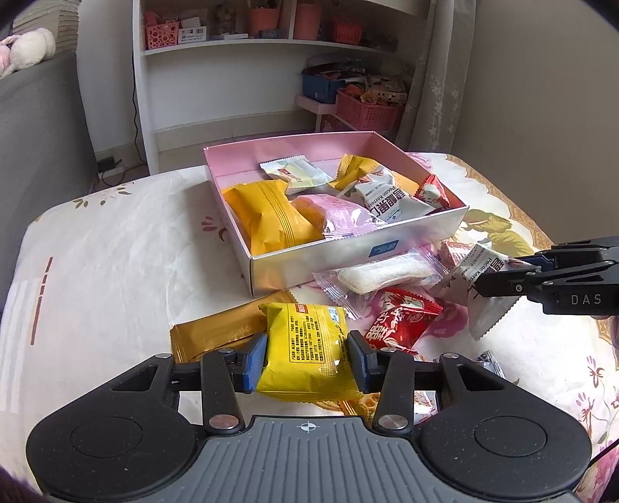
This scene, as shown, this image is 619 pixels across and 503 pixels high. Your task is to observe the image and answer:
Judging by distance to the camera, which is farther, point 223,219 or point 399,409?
point 223,219

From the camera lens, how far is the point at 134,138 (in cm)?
87.4

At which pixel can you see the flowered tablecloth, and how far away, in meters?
(116,271), 0.232 meters

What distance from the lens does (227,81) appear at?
0.944m

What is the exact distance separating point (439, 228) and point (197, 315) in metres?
0.255

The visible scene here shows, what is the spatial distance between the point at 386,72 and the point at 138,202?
1.049 meters

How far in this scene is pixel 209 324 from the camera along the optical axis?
0.671 ft

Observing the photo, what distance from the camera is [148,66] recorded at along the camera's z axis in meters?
0.727

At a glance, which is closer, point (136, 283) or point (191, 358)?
point (191, 358)

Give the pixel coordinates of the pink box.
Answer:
[348,255]

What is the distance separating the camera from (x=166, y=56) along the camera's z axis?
0.735m

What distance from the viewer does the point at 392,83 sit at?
851 millimetres

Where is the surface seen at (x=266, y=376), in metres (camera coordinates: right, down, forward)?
(-0.020, 0.051, 0.127)

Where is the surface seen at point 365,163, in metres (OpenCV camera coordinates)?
(0.063, -0.119, 0.312)

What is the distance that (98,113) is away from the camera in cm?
71.5

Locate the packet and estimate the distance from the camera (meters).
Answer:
(480,294), 0.193 meters

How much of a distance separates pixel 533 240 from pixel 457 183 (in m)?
0.162

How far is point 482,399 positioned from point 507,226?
41.0 cm

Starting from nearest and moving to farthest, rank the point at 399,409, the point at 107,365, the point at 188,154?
the point at 399,409
the point at 107,365
the point at 188,154

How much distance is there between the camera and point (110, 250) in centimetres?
24.6
